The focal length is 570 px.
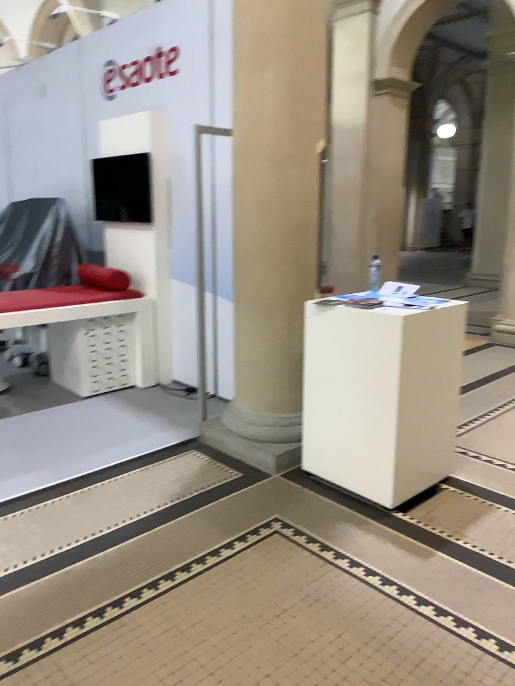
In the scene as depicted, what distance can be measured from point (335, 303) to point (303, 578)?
1.35 metres

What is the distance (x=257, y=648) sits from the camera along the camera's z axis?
6.34ft

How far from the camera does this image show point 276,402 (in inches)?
135

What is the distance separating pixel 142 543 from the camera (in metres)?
2.54

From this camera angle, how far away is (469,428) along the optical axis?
3959 mm

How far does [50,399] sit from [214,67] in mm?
2749

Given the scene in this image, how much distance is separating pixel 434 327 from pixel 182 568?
1.62m

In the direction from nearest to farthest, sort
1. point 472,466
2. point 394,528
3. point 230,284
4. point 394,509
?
point 394,528 < point 394,509 < point 472,466 < point 230,284

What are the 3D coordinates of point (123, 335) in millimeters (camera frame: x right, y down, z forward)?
(-1087, -4, 4652)

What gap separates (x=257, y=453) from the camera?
131 inches

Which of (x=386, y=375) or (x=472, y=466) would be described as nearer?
(x=386, y=375)

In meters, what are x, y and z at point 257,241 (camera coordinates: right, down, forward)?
(0.01, -0.53, 3.20)

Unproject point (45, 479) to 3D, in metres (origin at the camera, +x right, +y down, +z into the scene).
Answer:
(-1.15, 0.79, 3.11)

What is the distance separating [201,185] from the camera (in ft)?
14.0

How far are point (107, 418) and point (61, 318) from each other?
2.66ft

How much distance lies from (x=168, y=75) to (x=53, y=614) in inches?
149

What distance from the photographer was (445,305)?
112 inches

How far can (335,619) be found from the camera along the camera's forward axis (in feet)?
6.82

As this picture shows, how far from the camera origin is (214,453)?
11.6ft

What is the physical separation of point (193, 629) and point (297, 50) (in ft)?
9.09

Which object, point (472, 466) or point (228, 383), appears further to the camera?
point (228, 383)

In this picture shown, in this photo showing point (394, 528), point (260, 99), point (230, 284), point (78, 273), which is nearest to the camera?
point (394, 528)

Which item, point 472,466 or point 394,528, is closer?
point 394,528
